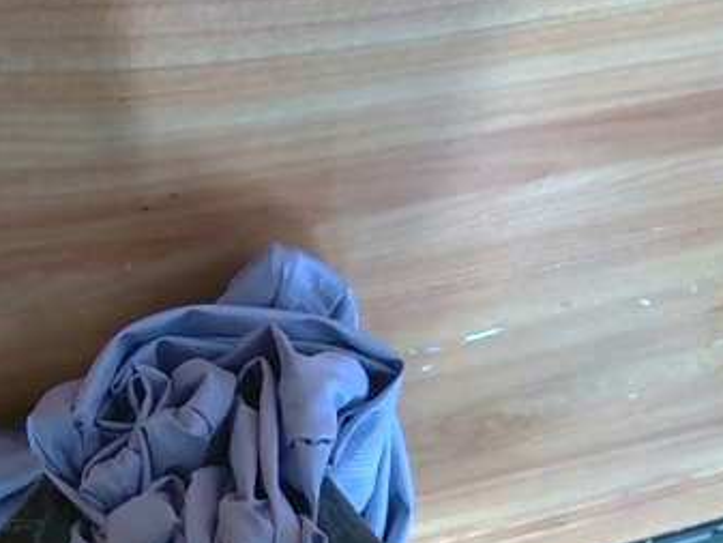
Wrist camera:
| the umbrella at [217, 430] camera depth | 12.3 centimetres |
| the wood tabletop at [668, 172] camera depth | 16.8 centimetres |
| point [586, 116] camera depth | 14.6 centimetres |
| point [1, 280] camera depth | 12.5 centimetres |
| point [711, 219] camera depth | 18.8 centimetres |
